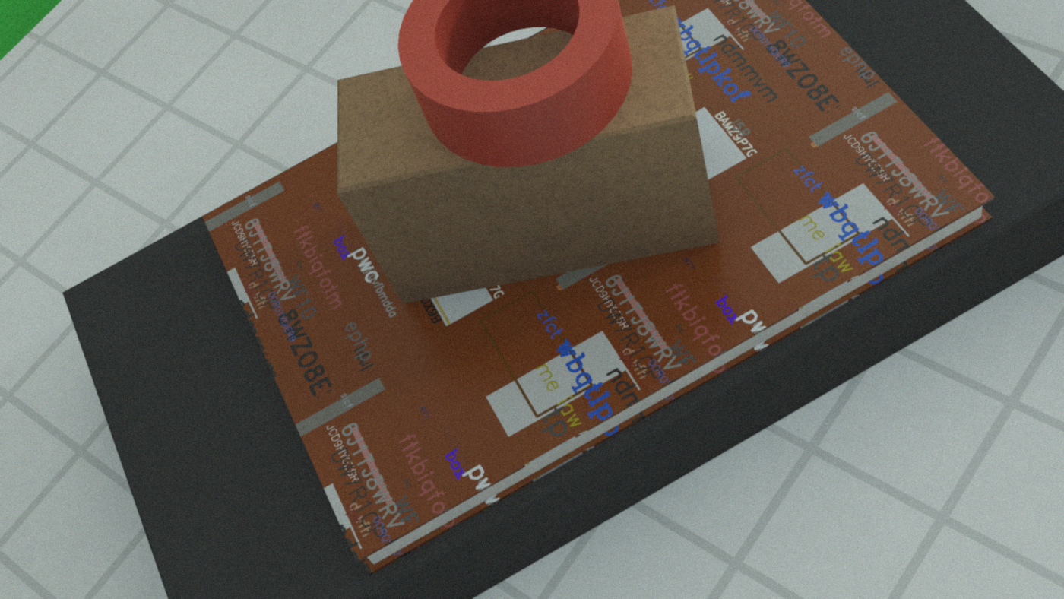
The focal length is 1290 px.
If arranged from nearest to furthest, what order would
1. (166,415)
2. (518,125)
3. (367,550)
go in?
(518,125) < (367,550) < (166,415)

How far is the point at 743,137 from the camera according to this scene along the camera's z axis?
0.334 metres

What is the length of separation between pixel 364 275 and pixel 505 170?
0.220 ft

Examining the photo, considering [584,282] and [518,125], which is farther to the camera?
[584,282]

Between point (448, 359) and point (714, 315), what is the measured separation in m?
0.066

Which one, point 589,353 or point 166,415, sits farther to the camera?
point 166,415

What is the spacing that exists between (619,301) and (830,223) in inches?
2.15

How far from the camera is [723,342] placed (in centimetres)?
30.4

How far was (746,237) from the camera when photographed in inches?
12.51

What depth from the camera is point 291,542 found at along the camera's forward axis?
1.028ft

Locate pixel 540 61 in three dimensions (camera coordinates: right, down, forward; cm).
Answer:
(0.2, -5.4, 29.5)

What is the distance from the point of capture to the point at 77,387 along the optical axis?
393 millimetres

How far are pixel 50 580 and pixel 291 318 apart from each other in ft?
0.345

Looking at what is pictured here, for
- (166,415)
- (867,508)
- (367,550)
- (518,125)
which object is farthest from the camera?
(166,415)

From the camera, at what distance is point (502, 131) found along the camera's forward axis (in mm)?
270

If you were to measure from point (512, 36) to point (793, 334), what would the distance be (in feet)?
0.542

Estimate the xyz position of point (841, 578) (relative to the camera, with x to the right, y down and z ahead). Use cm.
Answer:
(7.4, 6.7, 31.1)

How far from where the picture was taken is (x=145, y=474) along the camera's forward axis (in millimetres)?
333

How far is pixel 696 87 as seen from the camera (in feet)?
1.134

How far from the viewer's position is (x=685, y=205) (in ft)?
0.996

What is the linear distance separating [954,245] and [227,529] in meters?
0.191

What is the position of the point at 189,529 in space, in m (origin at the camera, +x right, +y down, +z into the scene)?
(-0.085, 0.057, 0.321)

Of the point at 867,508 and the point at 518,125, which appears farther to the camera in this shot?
the point at 867,508
